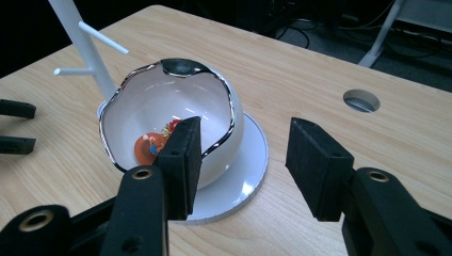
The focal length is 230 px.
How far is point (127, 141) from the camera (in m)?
0.239
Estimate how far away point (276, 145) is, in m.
0.292
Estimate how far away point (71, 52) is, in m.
0.465
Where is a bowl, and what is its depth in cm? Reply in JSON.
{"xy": [172, 91], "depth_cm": 26.6}
